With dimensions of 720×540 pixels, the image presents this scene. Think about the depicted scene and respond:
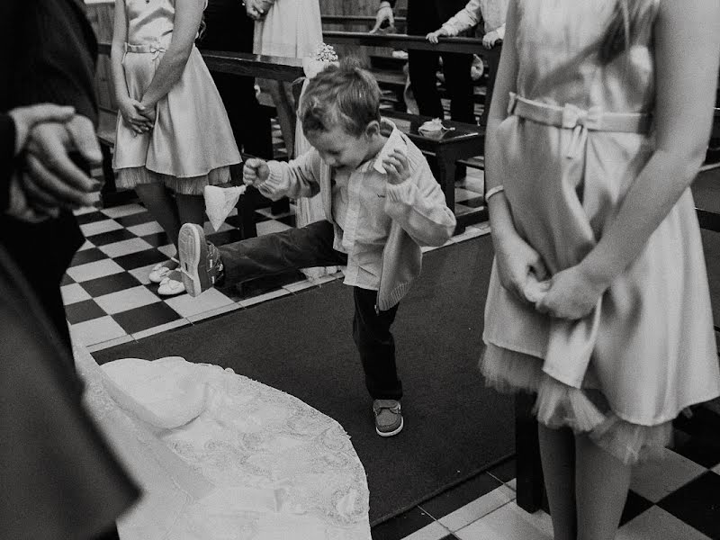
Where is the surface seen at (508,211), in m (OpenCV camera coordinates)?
(0.27, -0.11, 1.37)

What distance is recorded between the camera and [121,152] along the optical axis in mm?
3317

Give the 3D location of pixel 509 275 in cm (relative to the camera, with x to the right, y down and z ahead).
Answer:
(26, 1, 130)

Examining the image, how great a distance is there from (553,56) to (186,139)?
2.31m

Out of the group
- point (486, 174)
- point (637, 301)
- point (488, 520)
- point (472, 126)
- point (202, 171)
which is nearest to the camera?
point (637, 301)

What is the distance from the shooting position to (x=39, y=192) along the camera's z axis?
0.85 metres

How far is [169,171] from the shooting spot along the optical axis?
327cm

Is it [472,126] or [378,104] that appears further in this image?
[472,126]

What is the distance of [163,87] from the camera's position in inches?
124

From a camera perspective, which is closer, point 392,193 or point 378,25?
point 392,193

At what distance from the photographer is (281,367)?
2652 millimetres

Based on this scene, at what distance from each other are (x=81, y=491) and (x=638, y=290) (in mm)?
932

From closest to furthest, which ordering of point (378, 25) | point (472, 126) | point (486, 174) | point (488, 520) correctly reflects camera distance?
point (486, 174) → point (488, 520) → point (472, 126) → point (378, 25)

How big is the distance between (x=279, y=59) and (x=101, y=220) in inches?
78.5

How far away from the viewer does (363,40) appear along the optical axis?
16.7 feet

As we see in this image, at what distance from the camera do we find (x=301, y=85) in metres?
2.70

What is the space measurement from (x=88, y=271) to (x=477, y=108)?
531 centimetres

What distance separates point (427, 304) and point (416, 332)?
10.9 inches

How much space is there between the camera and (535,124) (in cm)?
126

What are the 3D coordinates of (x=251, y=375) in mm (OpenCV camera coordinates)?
(-381, 371, 2611)

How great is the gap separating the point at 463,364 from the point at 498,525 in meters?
0.81

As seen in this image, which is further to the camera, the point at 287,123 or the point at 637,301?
the point at 287,123

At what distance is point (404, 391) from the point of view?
2431 millimetres
